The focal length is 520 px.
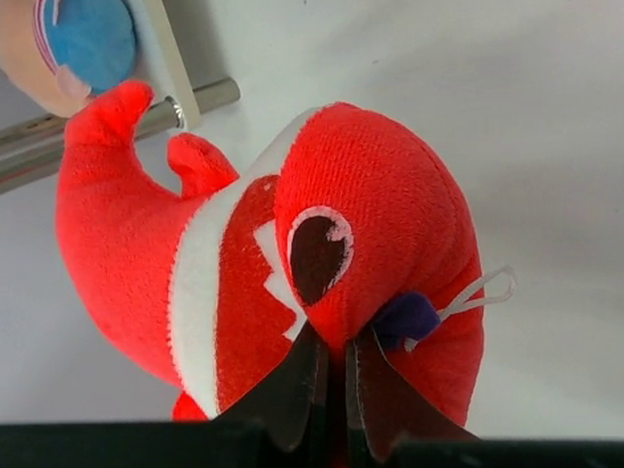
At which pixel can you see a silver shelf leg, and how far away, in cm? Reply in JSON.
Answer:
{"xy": [1, 178], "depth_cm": 41.0}

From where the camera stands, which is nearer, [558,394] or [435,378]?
[435,378]

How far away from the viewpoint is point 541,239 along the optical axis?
1.003ft

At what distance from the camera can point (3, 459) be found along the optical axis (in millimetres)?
33

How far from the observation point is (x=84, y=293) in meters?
0.202

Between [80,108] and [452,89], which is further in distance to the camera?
[80,108]

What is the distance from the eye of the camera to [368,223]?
12.6 cm

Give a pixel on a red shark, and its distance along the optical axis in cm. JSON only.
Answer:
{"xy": [357, 253], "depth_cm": 12.3}

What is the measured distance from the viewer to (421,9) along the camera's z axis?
0.304m

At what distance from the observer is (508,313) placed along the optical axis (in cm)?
35.3

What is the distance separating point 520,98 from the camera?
0.279 metres

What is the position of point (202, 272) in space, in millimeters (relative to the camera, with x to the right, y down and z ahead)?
(-34, 12, 160)

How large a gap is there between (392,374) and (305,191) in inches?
2.13

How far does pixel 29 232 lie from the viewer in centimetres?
65.0

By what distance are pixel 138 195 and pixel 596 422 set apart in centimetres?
32.1

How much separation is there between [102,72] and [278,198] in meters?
0.375

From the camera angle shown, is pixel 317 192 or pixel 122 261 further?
pixel 122 261

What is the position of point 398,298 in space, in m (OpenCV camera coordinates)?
(0.022, 0.017, 0.133)

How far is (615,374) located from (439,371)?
22.3 centimetres
